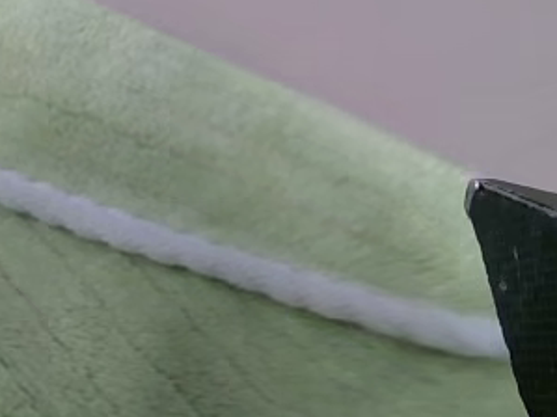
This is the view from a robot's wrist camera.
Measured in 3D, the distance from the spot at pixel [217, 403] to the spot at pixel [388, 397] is 35 mm.
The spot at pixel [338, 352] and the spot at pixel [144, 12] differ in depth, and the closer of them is the spot at pixel [338, 352].
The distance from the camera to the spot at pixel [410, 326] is 167 mm.
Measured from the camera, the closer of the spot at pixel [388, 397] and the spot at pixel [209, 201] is the spot at pixel [388, 397].
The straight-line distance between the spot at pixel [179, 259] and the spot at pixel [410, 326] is 53 mm.
